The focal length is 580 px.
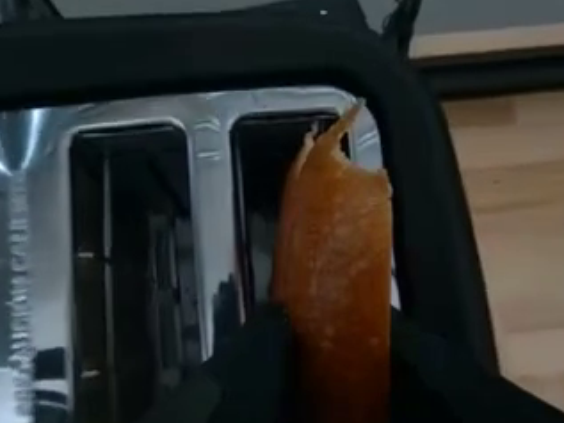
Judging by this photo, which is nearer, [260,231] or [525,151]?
[260,231]

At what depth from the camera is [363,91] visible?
154mm

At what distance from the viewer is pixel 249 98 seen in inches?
6.24

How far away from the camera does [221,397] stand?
0.220ft

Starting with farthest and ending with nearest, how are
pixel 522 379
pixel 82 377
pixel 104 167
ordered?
pixel 522 379 > pixel 104 167 > pixel 82 377

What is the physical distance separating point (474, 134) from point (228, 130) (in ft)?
0.684

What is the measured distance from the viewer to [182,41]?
0.505 ft

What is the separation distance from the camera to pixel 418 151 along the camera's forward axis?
0.487 feet

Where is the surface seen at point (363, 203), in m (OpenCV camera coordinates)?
(0.013, -0.001, 0.090)

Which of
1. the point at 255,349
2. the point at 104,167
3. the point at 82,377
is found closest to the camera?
the point at 255,349

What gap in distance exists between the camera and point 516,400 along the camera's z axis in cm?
6.7

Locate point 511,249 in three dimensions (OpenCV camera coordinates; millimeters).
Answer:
(125, 21, 312)

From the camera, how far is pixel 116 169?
181 mm

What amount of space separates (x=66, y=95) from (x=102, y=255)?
46 mm

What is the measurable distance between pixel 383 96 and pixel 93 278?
0.309 feet

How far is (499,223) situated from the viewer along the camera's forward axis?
0.315 metres

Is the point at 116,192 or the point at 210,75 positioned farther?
the point at 116,192

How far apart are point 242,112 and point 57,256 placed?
0.203 feet

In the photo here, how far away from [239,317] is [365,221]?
0.216ft

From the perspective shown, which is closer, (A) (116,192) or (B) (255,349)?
(B) (255,349)

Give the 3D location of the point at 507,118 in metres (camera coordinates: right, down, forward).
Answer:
(0.128, -0.053, 0.327)

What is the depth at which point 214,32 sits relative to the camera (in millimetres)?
155

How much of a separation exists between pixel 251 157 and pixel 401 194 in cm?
4.3
